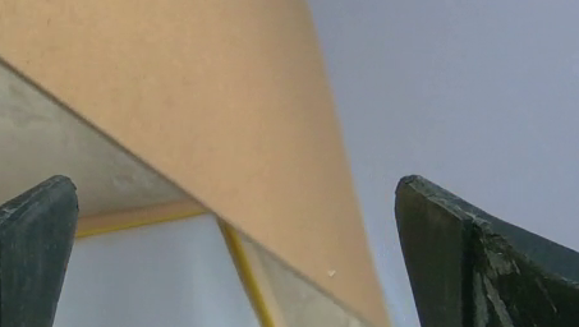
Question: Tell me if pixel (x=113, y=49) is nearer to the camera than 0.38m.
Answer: yes

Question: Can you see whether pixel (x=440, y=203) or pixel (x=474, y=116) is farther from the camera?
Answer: That's pixel (x=474, y=116).

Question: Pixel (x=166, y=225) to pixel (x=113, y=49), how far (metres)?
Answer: 0.361m or so.

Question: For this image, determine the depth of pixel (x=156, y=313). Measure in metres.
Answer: Around 0.492m.

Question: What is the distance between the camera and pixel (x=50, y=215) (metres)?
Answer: The depth is 0.124m.

